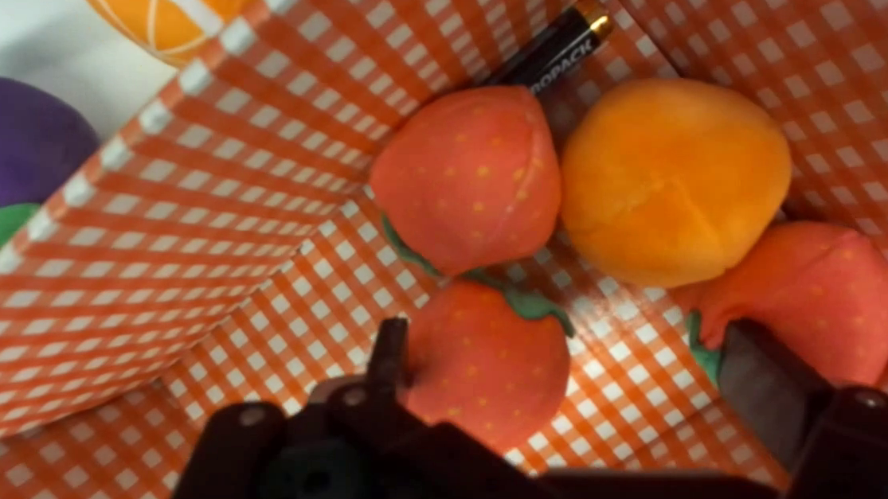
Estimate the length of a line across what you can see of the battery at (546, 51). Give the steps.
Real size ≈ 1.4 cm
Edge pixels: (534, 37), (564, 72)
Apparent size = √((564 − 534)² + (72 − 37)²) = 46 px
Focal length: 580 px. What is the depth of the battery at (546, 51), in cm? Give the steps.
Distance = focal length × real size / apparent size = 580 × 1.4 / 46 = 17.7 cm
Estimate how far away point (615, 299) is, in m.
0.195
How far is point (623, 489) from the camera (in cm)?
9.3
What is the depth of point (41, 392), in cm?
16.4
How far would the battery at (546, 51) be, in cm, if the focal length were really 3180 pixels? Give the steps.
Distance = focal length × real size / apparent size = 3180 × 1.4 / 46 = 96.8 cm
